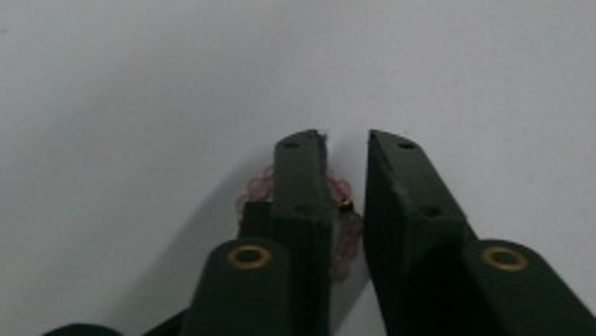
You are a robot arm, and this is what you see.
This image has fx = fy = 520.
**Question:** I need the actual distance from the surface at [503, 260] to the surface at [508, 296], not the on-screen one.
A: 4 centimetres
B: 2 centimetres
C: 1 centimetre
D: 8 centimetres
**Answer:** C

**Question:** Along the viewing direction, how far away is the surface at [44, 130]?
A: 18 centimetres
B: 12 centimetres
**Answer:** B

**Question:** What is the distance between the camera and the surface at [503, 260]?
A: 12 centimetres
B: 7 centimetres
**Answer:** B

